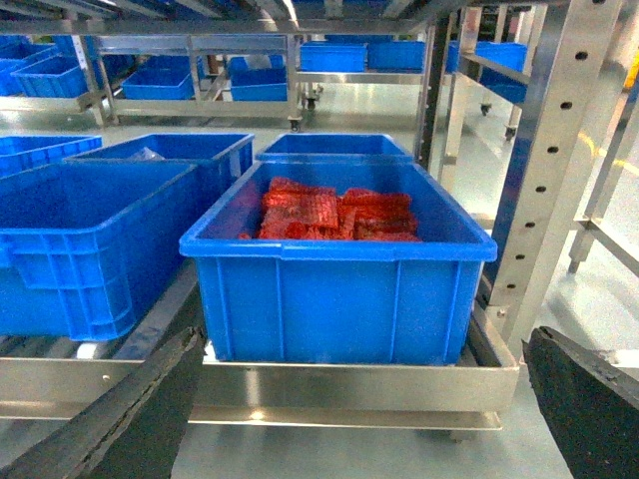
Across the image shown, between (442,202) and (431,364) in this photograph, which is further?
(442,202)

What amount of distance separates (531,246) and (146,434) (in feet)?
1.813

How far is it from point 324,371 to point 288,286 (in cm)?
11.1

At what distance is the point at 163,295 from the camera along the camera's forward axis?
0.609 metres

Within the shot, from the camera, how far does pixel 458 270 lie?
442 millimetres

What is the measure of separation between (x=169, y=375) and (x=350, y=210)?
2.337 feet

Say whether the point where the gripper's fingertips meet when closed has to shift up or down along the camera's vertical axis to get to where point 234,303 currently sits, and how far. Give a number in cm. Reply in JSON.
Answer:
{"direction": "down", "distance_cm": 4.2}

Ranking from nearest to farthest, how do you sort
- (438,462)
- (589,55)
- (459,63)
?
(589,55)
(438,462)
(459,63)

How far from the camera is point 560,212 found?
546 millimetres

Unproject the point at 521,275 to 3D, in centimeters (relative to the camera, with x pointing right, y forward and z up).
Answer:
(27.1, 55.5, -3.9)

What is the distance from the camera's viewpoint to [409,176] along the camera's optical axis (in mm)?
848

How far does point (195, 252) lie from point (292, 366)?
0.172m

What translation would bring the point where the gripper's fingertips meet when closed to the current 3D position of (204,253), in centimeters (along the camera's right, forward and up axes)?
(-14.0, 32.9, 1.7)

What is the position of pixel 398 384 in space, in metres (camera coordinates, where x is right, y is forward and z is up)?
(0.087, 0.479, -0.164)

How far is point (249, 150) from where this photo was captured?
1233mm

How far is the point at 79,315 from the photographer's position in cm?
52.5

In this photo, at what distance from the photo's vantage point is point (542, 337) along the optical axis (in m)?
0.097

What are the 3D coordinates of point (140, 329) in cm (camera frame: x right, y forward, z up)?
(-24.7, 53.1, -10.9)

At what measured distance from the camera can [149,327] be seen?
0.535 metres

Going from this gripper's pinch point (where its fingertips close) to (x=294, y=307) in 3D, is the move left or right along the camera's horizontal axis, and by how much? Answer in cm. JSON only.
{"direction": "left", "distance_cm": 4.7}

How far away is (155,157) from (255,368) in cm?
82.9

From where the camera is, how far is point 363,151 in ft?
4.283

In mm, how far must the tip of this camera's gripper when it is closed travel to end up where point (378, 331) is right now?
393

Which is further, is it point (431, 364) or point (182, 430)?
point (431, 364)

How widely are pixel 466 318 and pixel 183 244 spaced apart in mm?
338

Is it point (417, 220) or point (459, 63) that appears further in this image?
point (459, 63)

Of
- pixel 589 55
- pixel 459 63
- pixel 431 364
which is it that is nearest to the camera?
pixel 589 55
